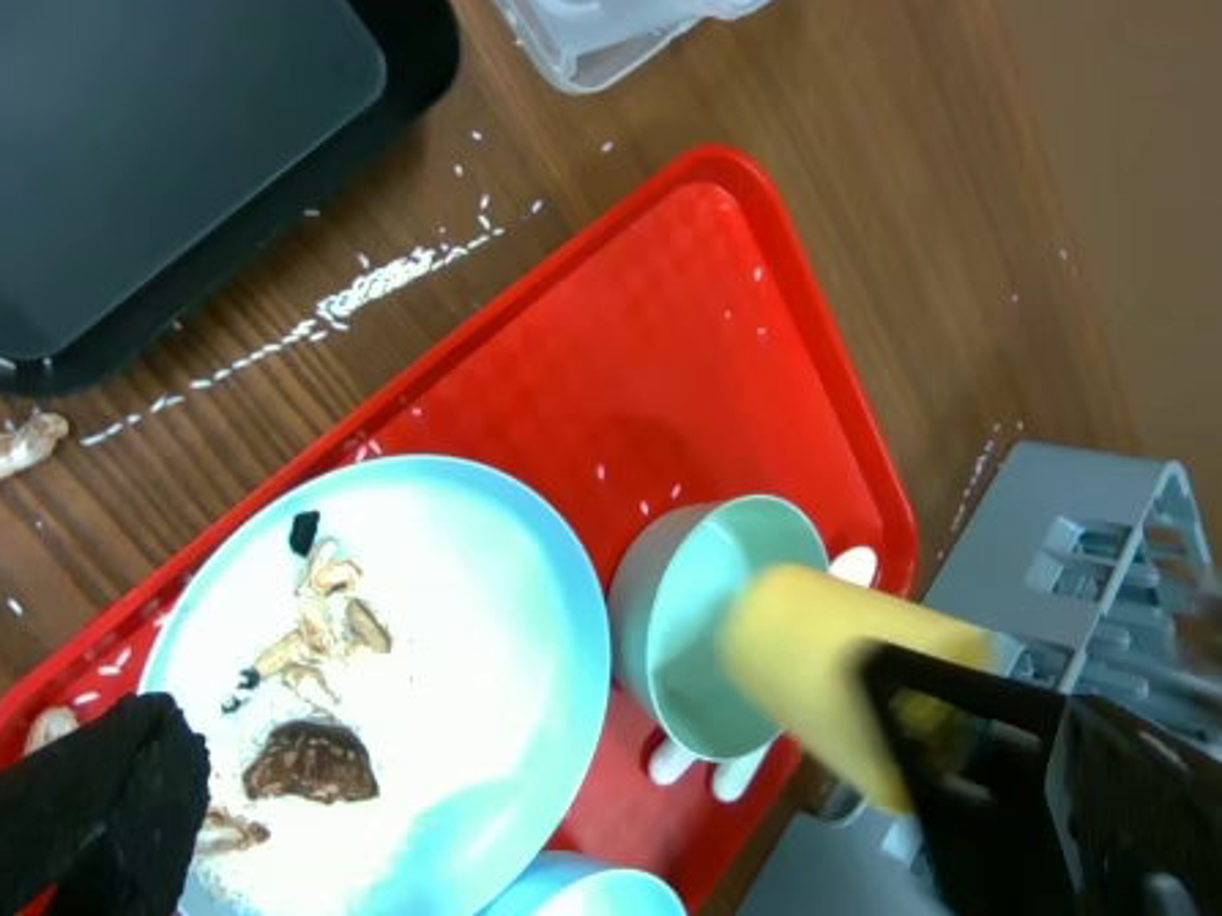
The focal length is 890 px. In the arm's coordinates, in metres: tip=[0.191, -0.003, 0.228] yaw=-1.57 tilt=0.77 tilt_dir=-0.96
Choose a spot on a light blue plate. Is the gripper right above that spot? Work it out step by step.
Light blue plate: at (482, 589)
Spot straight below the gripper: (153, 495)
Offset right in the image ≈ 0.115 m
Offset up in the image ≈ -0.044 m
Image right, in the arm's axes = (cos(yaw), sin(yaw)) = (cos(-1.57), sin(-1.57)) = (0.001, -1.000)
Image up, in the arm's axes = (-sin(yaw), cos(yaw)) = (1.000, 0.001)
Move = offset right × image right + offset up × image up = 0.115 × (0.001, -1.000) + (-0.044) × (1.000, 0.001) = (-0.044, -0.115) m
Goal = tip + move = (0.191, -0.003) + (-0.044, -0.115) = (0.147, -0.118) m
Distance to move = √((-0.044)² + (-0.115)²) = 0.123 m
Lined up (within 0.02 m)? 0.123 ≥ 0.02, so no
